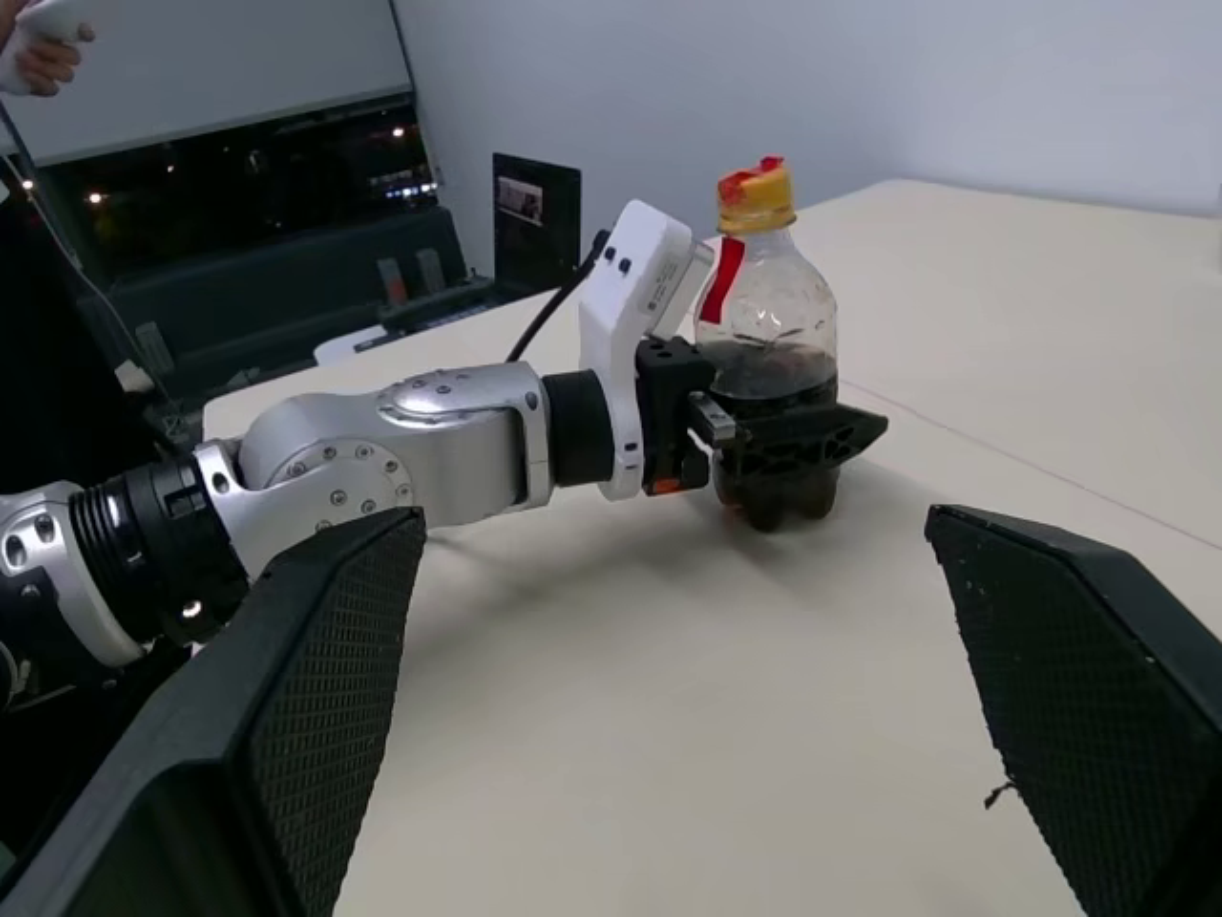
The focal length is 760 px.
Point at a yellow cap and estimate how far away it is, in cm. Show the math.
Position in the image: (753, 195)
Edges: (719, 201), (791, 191)
Apparent span = sqrt((791 - 719)**2 + (201 - 191)**2) = 73 px
Physical span ~ 2.9 cm
Depth = focal length * physical span / apparent span = 760 * 2.9 / 73 = 30.2 cm
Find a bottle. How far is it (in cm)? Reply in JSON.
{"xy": [766, 325], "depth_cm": 31.7}
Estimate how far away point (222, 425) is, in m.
0.62
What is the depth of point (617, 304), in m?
0.29
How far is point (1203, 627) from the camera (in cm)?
6.5
